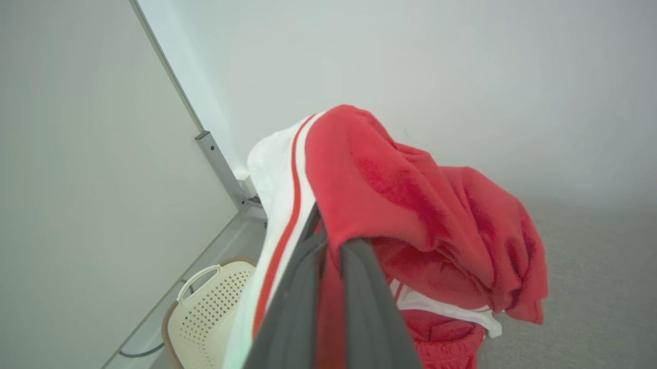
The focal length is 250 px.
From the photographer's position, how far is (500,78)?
388 millimetres

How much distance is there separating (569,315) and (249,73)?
2.298 feet

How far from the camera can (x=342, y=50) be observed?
1.547 feet

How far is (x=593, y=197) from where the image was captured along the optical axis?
419mm

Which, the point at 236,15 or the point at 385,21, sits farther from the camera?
the point at 236,15

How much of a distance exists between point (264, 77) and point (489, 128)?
0.485 meters

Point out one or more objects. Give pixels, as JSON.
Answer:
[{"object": "basket", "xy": [205, 307]}, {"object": "garment", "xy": [410, 205]}]

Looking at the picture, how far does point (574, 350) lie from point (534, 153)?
32.6 centimetres

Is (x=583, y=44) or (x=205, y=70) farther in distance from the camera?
(x=205, y=70)

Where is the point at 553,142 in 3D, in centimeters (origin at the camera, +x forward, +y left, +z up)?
(40.3, -37.4, 9.1)

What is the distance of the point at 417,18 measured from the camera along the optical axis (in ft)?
1.288

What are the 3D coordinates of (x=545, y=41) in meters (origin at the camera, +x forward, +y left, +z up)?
(0.338, -0.309, 0.223)

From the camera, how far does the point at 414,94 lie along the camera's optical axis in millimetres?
460

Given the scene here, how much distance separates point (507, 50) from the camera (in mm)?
364

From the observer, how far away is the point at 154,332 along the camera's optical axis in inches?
23.57

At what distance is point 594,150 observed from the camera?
38.3cm

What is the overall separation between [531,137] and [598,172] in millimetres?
124

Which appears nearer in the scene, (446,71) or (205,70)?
(446,71)
